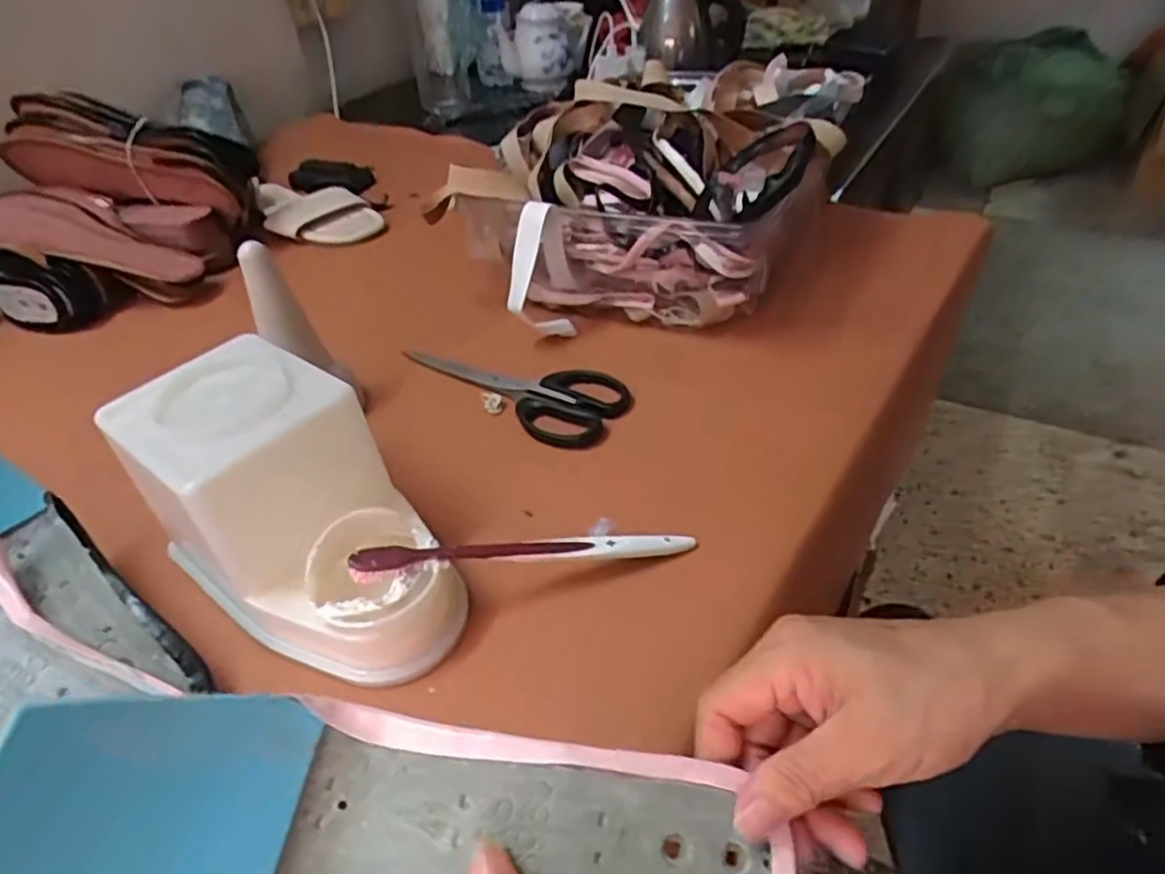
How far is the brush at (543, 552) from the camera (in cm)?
39.3
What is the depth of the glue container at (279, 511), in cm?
37.5
